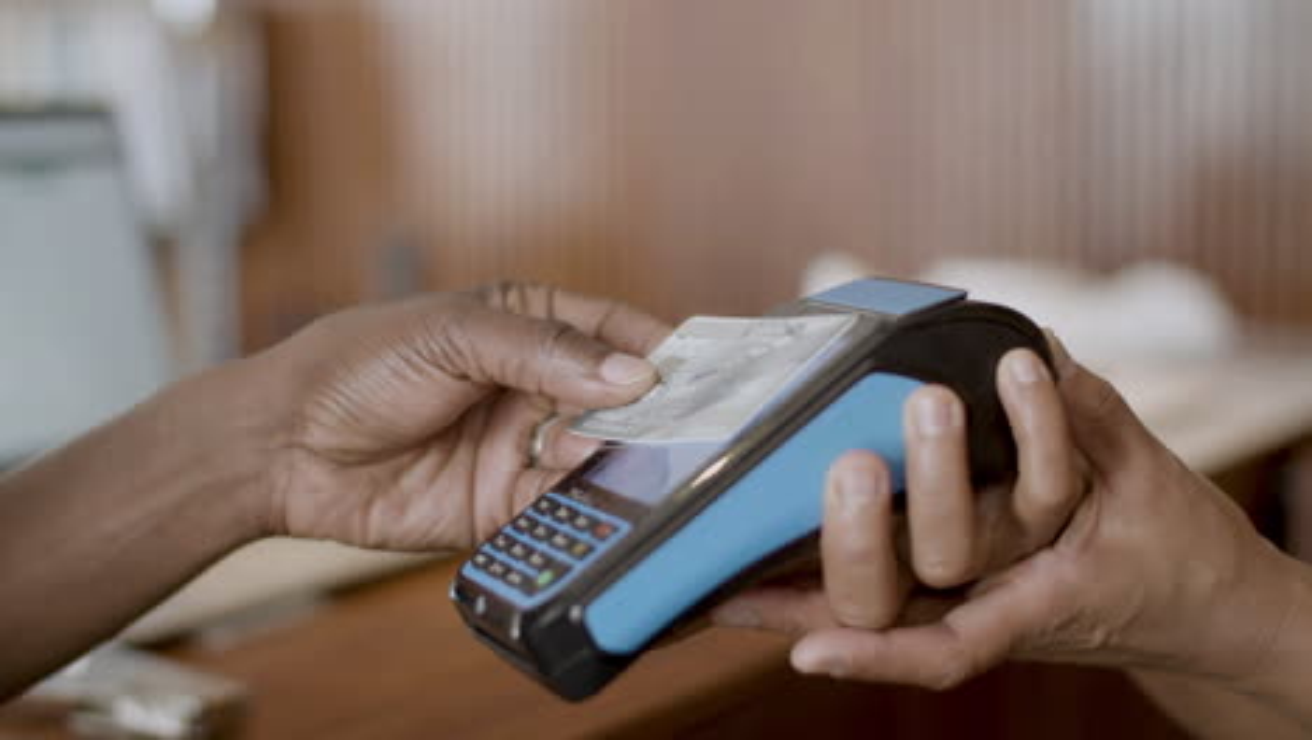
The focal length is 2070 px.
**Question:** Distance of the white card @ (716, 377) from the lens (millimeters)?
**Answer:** 592 mm

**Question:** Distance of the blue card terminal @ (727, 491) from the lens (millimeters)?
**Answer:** 541 mm

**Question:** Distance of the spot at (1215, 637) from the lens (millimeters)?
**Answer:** 614 mm

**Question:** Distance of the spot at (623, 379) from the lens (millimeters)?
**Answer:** 616 mm

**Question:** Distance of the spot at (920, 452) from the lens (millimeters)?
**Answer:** 544 mm

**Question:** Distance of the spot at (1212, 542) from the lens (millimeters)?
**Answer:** 604 mm

